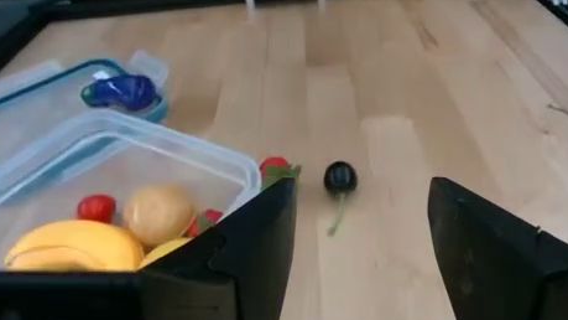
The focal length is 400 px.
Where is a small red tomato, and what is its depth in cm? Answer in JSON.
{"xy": [95, 205], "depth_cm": 29.0}
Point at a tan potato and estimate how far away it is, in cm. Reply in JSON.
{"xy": [159, 213], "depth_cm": 26.0}
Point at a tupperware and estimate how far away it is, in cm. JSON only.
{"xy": [109, 153], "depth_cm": 34.9}
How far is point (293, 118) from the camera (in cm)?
38.5
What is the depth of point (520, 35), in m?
0.485
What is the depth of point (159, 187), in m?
0.278
